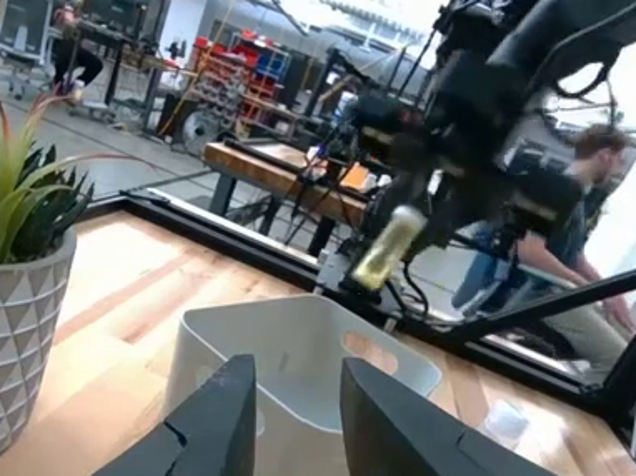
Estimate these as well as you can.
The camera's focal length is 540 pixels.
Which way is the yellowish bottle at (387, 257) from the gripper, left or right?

right

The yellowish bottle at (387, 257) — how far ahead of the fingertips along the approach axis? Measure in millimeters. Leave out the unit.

305

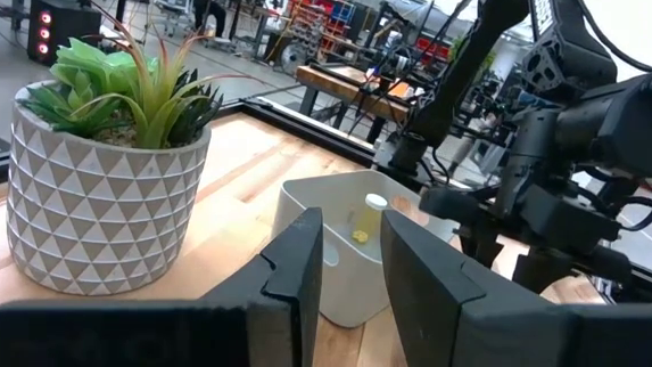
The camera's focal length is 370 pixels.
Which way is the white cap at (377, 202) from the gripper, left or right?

right

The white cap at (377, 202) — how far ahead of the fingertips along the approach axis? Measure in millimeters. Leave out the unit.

310

